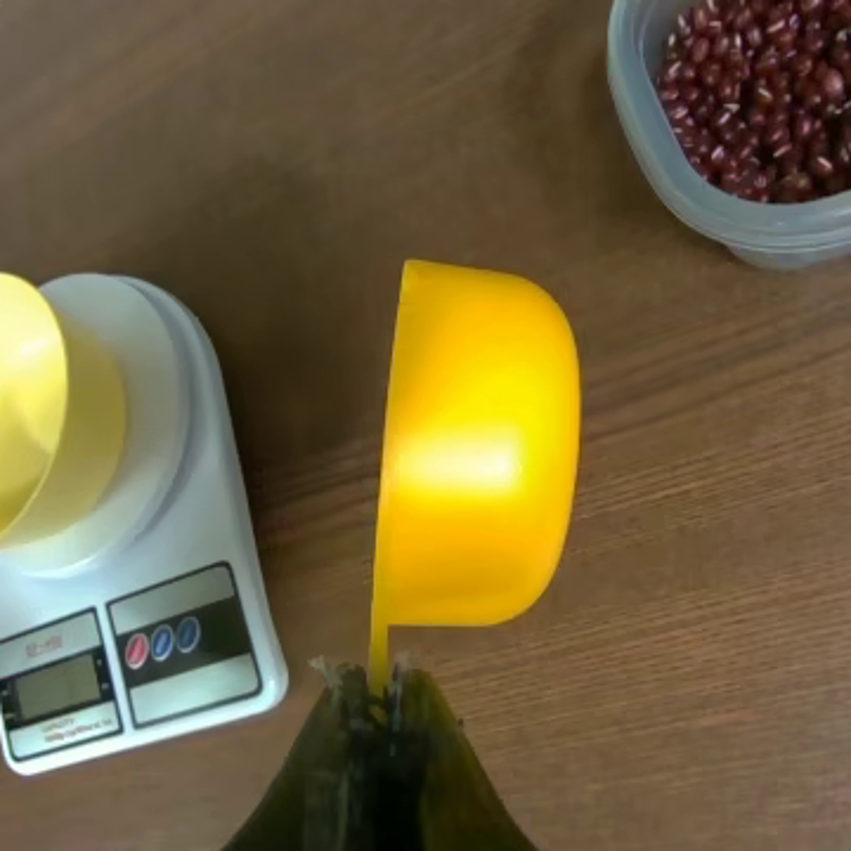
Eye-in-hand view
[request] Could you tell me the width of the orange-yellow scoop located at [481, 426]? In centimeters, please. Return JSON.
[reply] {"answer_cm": 2.5}
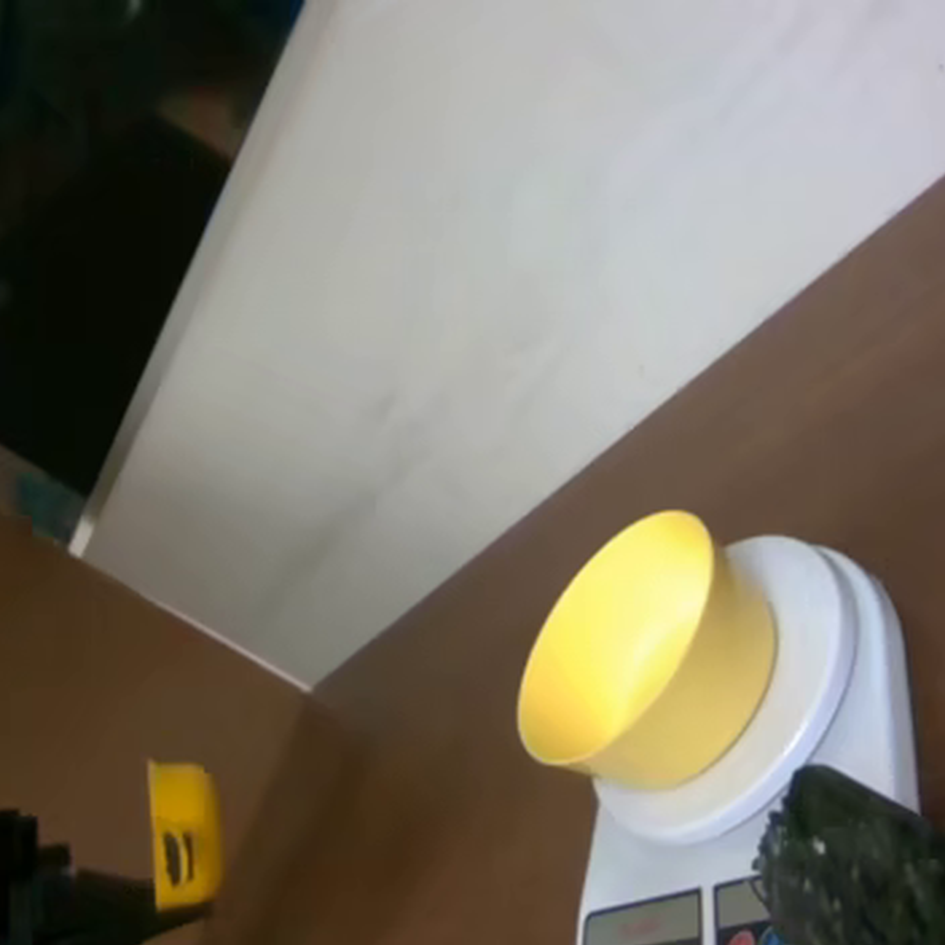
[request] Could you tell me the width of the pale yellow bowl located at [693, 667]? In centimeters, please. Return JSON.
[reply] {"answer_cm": 10.7}
